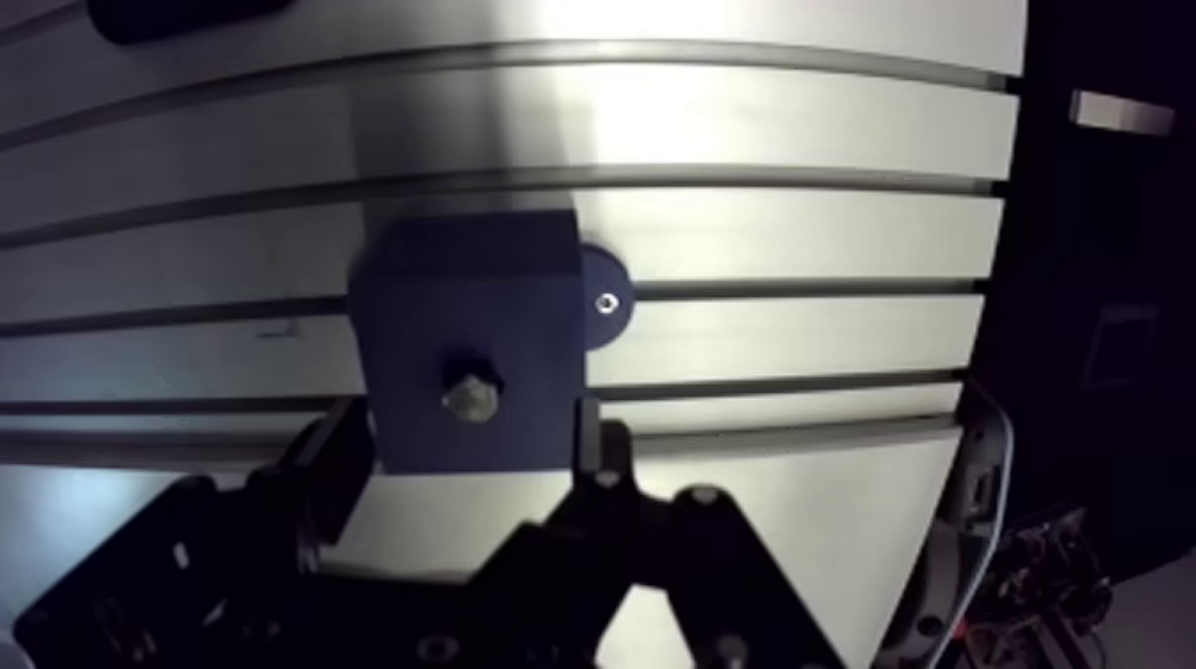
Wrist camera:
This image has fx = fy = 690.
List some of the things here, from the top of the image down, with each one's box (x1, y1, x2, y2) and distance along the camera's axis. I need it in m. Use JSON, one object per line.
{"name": "black plastic object", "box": [349, 210, 586, 473], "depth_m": 0.212}
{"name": "black plastic object", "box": [582, 244, 635, 351], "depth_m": 0.273}

